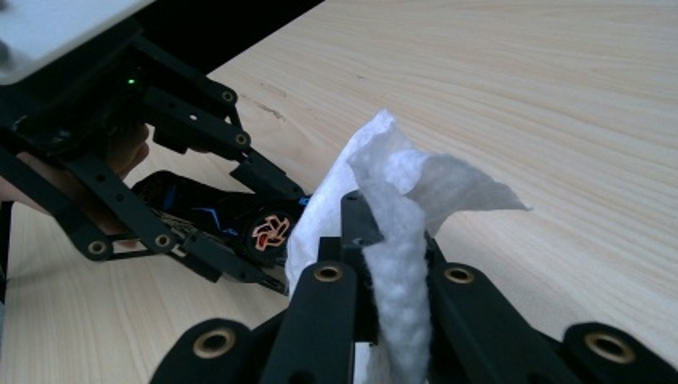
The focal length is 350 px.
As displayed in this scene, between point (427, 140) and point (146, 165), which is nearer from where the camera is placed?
point (427, 140)

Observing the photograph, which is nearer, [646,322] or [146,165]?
[646,322]

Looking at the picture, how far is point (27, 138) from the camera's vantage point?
120 millimetres

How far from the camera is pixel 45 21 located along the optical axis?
90 mm

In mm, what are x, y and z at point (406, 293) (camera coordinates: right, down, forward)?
(14, 20, 69)

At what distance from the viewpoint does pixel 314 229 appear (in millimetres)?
107

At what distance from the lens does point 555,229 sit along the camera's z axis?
0.17 meters

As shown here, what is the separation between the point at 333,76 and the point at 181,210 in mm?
231

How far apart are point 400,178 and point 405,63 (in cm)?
25.4

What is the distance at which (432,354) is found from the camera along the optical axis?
6.8 cm

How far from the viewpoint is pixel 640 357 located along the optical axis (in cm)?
5.1

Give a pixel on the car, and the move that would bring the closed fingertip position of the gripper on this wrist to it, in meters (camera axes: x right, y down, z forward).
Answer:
(219, 216), offset (-0.063, 0.003, 0.048)

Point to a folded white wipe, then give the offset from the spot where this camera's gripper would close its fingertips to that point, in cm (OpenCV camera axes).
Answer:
(400, 216), offset (0.6, -0.3, -2.9)

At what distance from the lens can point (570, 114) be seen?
216mm

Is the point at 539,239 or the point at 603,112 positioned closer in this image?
the point at 539,239

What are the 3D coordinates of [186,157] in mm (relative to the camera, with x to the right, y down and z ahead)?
(-144, -34, 328)

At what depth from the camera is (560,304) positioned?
14.7 centimetres

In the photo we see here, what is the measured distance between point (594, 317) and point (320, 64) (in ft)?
1.05

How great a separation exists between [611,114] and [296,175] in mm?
204
